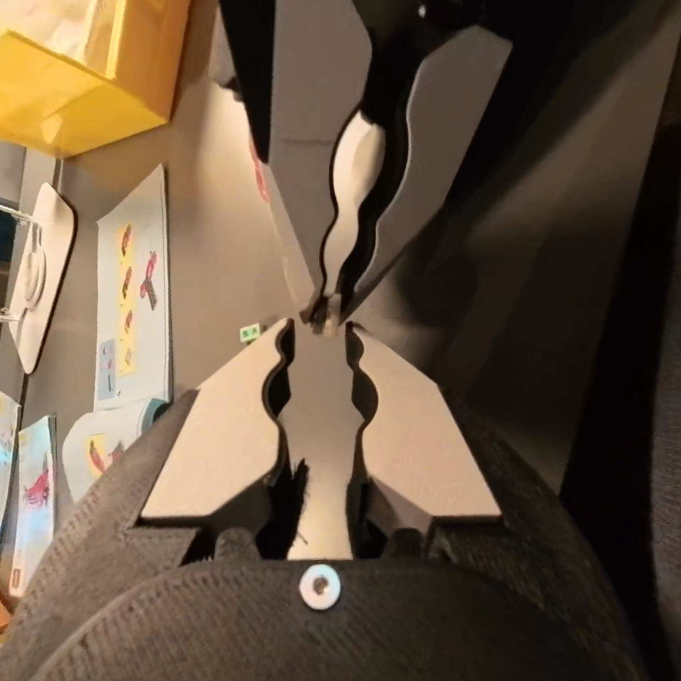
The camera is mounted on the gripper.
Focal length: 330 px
Taking depth into account, what's the distance between the printed instruction sheet at (134, 289) and the yellow bin at (56, 70)?
[a] 2.6 cm
[b] 4.6 cm
[c] 15.0 cm
[d] 8.4 cm

c

What's the camera's distance to the grey tabletop at (207, 241)?
[a] 36.2 cm
[b] 23.9 cm
[c] 83.5 cm
[d] 55.0 cm

b

Given the surface at (466, 382) and the yellow bin at (56, 70), return the one farther from the camera.
[a] the surface at (466, 382)
[b] the yellow bin at (56, 70)

b

Tell me how far into the scene the printed instruction sheet at (134, 289) sits, measured from the camera.
[a] 28.9 cm
[b] 53.8 cm
[c] 15.5 cm

a

Is the surface at (126, 261) further back in the scene than the surface at (434, 263)?
[a] Yes
[b] No

a

Tell me the distance from the viewpoint to the surface at (614, 244).
[a] 5.5 cm
[b] 52.2 cm
[c] 24.7 cm
[d] 11.7 cm

d

Give me the depth of the surface at (240, 477).
[a] 3.3 cm
[b] 6.8 cm
[c] 13.8 cm
[d] 28.0 cm

b

